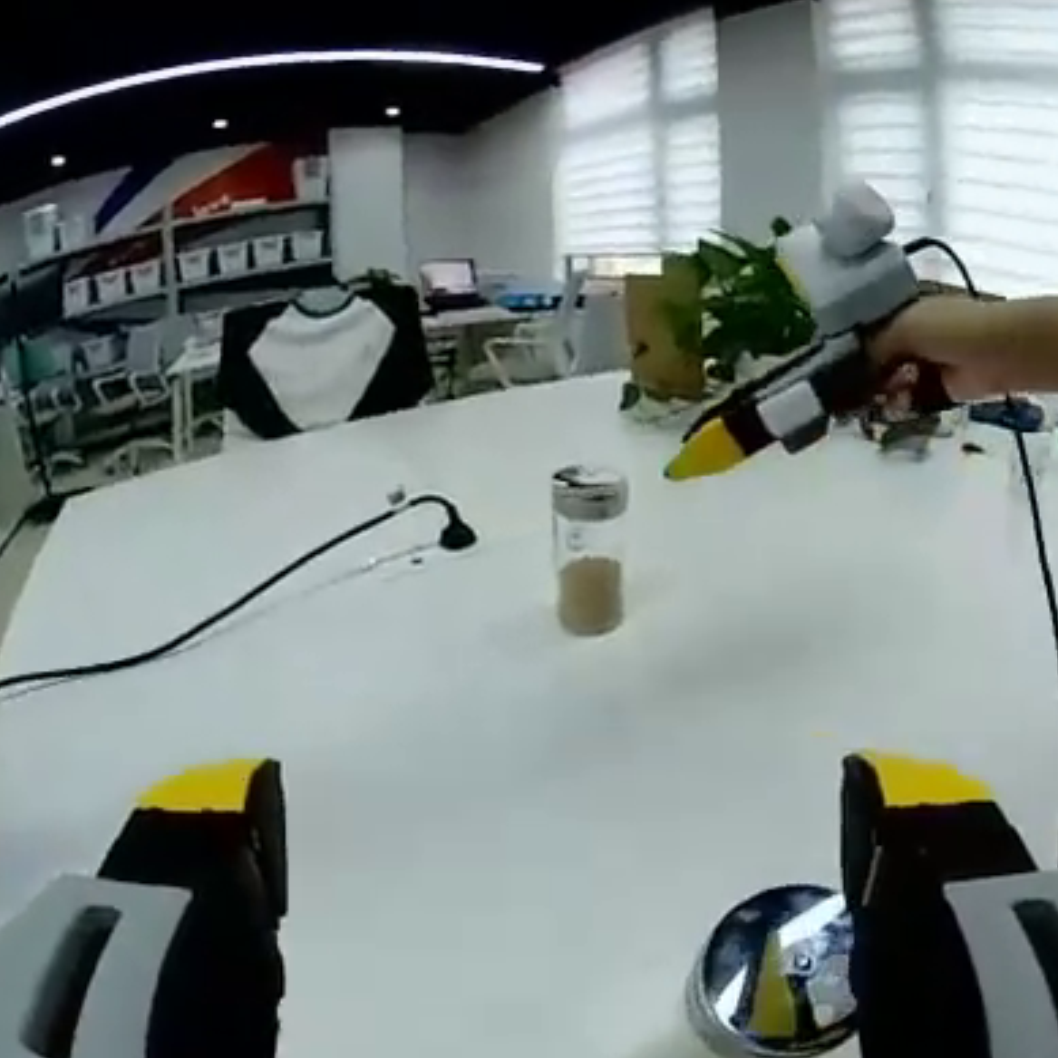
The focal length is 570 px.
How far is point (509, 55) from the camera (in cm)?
305.4
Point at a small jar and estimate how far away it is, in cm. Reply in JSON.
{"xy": [588, 499], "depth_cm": 40.0}
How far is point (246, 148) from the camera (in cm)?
363.4
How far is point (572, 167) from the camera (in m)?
3.62
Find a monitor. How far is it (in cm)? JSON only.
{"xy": [444, 276], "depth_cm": 317.8}
